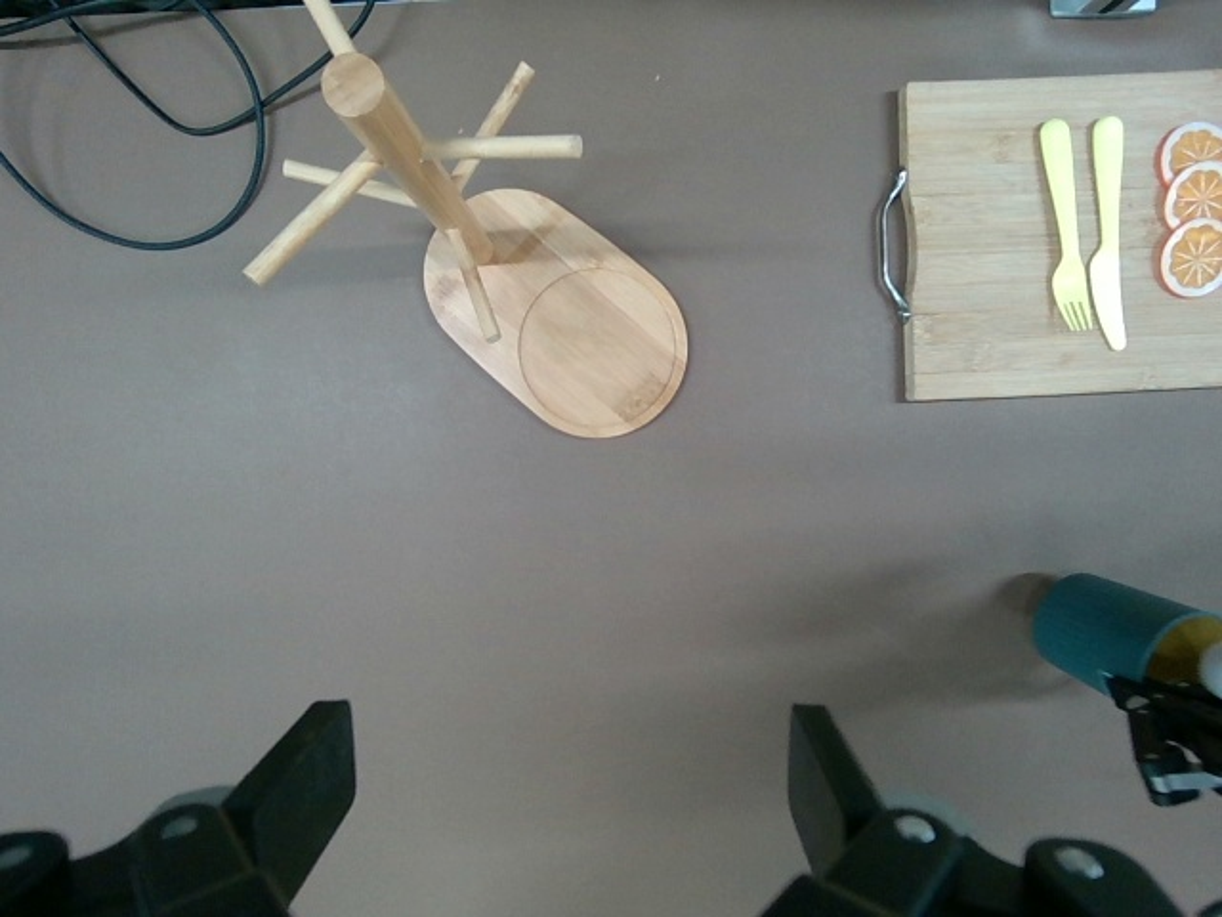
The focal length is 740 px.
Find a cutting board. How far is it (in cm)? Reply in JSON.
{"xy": [993, 268], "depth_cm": 56.2}
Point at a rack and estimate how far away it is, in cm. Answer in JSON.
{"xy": [575, 325], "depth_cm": 56.4}
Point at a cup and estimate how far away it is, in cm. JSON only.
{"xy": [1117, 627], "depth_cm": 49.7}
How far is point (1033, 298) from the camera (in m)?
0.564
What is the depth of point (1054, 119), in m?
0.551
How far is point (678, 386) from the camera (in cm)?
57.7
